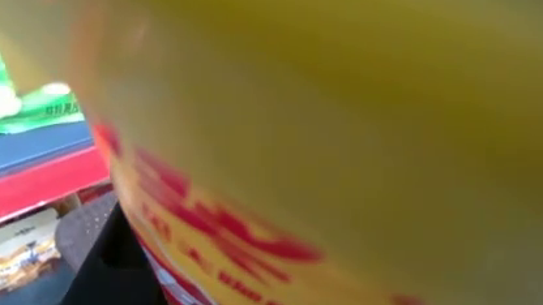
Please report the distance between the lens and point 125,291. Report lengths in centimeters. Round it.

Around 8 centimeters.

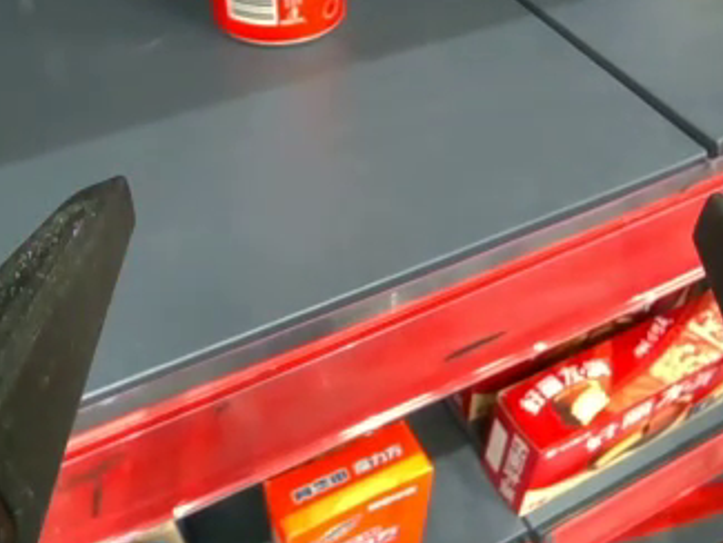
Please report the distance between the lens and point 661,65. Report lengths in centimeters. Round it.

Around 34 centimeters.

